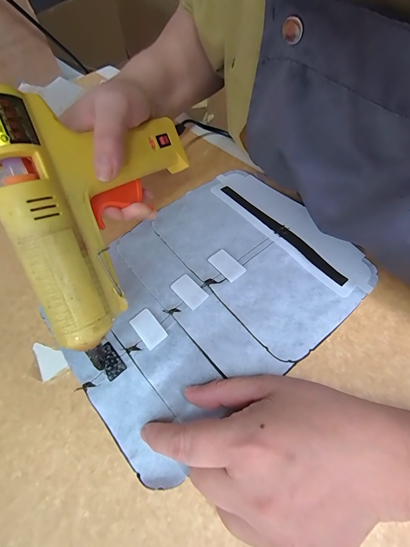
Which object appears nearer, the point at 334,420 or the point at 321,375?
the point at 334,420

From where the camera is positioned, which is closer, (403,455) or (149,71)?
(403,455)

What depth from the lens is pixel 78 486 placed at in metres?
0.174

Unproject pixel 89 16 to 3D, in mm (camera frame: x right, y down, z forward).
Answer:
(-439, -982, 1005)

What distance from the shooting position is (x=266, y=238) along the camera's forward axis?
0.255 meters

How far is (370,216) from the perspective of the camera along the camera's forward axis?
0.181 m

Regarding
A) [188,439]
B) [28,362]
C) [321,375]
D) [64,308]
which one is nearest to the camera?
[188,439]

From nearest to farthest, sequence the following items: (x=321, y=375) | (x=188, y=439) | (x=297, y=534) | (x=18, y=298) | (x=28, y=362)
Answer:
1. (x=297, y=534)
2. (x=188, y=439)
3. (x=321, y=375)
4. (x=28, y=362)
5. (x=18, y=298)

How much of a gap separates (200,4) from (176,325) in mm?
311

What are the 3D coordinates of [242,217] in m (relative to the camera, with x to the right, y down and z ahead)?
(0.038, -0.057, 0.269)

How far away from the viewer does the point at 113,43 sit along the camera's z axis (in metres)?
1.110

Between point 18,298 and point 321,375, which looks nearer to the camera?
point 321,375

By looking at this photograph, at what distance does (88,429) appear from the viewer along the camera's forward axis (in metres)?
0.191

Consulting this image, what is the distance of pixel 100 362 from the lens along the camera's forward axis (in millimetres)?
195

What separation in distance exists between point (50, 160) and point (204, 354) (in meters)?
0.171

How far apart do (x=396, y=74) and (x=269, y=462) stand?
0.209 meters

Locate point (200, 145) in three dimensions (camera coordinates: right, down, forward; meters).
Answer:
(-0.006, -0.163, 0.337)

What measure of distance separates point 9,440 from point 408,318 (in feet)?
1.044

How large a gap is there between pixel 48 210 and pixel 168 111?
0.602 ft

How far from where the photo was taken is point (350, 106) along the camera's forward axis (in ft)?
0.560

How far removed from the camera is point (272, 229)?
260 millimetres

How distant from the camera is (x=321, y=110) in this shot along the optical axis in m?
0.182

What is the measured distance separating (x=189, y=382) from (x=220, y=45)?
1.038ft
